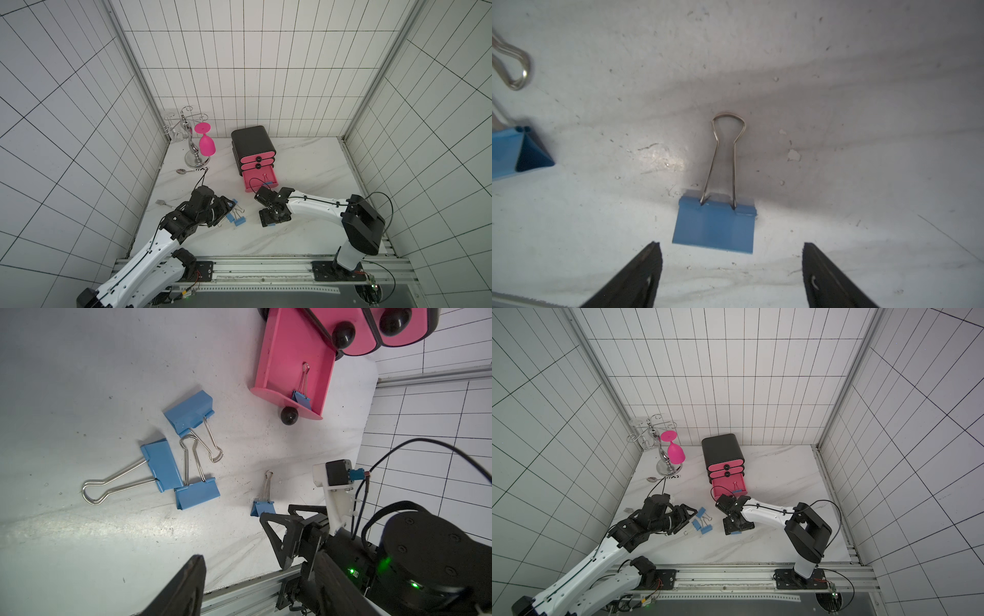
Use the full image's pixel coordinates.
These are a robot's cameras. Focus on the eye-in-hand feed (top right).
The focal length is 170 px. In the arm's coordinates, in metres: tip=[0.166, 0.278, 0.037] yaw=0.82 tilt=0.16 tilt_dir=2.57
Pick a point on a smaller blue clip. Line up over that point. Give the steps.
Smaller blue clip: at (714, 226)
Spot straight below the gripper: (734, 234)
Gap right in the picture: about -0.013 m
Gap up in the picture: about 0.003 m
Picture right, in the arm's axes = (cos(yaw), sin(yaw)) = (cos(0.82), sin(0.82)) = (0.682, 0.731)
Picture up, in the arm's axes = (-sin(yaw), cos(yaw)) = (-0.731, 0.682)
Move = gap right * picture right + gap up * picture up = -0.013 * (0.682, 0.731) + 0.003 * (-0.731, 0.682) = (-0.011, -0.007) m
New position = tip + move = (0.166, 0.278) + (-0.011, -0.007) = (0.155, 0.271) m
Distance to move = sqrt((-0.011)^2 + (-0.007)^2) = 0.013 m
Lined up before moving (within 0.02 m)? 0.013 < 0.02, so yes
